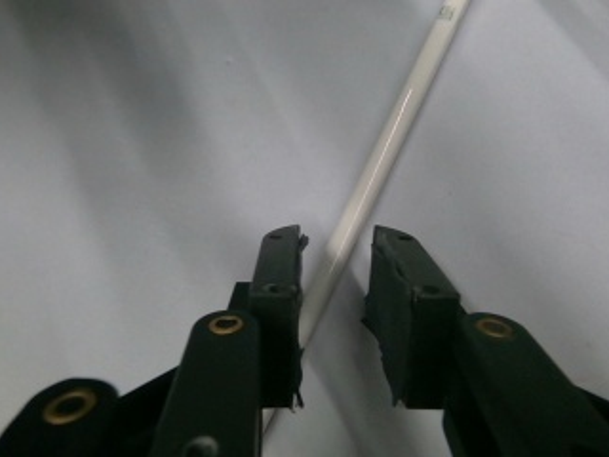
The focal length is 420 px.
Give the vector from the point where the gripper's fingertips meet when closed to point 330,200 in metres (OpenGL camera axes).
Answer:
(0.001, 0.015, -0.010)

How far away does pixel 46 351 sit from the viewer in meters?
0.116

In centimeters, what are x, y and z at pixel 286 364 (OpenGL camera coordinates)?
(-0.3, -2.3, -7.1)

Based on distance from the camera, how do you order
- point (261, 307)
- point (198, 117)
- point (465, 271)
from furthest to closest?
point (198, 117) → point (465, 271) → point (261, 307)

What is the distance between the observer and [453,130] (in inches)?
4.99

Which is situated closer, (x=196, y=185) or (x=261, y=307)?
(x=261, y=307)

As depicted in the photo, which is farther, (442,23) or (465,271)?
(442,23)

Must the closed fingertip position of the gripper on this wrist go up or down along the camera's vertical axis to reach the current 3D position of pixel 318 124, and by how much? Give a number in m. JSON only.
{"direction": "up", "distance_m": 0.039}

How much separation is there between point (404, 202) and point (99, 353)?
0.096 m

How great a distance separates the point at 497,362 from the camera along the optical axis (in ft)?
0.177

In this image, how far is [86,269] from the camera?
12.2 centimetres

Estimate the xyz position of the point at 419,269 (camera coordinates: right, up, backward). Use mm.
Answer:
(20, -7, -73)

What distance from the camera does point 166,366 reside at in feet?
0.366

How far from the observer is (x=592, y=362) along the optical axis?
10.3 cm

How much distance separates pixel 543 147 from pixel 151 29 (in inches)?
5.45

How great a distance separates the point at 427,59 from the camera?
135 mm

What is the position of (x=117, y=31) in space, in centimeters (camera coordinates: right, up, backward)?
(-7.0, 7.3, -15.1)

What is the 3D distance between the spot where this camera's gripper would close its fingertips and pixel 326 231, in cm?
0.9

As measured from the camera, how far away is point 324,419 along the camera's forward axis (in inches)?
4.10

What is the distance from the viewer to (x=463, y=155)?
4.88 inches

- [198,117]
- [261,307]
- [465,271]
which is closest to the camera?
[261,307]

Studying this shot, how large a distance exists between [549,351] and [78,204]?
0.462 ft

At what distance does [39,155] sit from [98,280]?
0.169ft

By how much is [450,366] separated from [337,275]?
0.053 meters

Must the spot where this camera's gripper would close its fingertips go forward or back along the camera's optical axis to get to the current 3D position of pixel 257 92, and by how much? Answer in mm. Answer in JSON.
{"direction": "forward", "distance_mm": 25}

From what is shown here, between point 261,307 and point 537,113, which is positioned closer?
point 261,307

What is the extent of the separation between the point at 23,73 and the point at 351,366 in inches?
6.05
